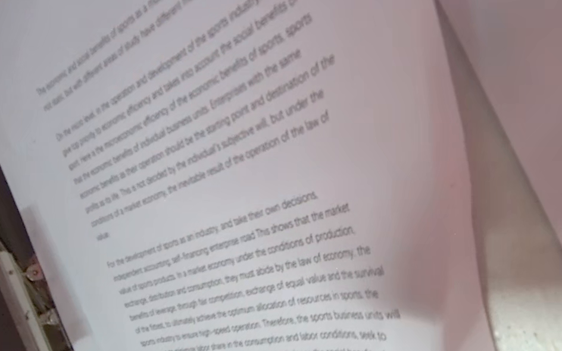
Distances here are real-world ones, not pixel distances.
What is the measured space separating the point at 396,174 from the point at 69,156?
0.528 feet

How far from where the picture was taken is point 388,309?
0.124 meters

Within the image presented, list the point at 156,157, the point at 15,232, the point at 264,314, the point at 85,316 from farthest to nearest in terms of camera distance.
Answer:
the point at 15,232, the point at 85,316, the point at 156,157, the point at 264,314

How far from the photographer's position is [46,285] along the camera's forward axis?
0.820 ft

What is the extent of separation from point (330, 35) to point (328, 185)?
0.138 ft

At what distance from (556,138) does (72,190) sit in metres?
0.209

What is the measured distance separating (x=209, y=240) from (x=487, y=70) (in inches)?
4.64

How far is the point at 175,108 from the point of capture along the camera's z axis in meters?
0.166

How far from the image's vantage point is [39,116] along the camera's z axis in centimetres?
22.2

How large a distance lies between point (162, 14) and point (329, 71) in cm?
7.0

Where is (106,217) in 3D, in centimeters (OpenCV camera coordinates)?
(-7.6, 2.0, 20.6)

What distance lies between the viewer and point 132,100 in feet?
0.591

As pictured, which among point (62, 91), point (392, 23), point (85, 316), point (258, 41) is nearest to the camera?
point (392, 23)

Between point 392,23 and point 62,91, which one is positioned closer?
point 392,23

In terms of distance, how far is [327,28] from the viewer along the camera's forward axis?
0.404 ft

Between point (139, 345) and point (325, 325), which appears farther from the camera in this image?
point (139, 345)

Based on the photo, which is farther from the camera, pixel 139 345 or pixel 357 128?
pixel 139 345

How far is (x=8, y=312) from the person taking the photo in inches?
11.74

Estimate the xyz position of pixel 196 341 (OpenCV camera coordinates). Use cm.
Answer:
(-3.6, 7.1, 18.6)

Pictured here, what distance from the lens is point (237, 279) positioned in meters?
0.164

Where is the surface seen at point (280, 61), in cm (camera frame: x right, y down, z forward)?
(0.2, -3.3, 13.4)

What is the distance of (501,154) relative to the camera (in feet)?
0.323

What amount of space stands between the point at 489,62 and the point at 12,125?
23.0 centimetres
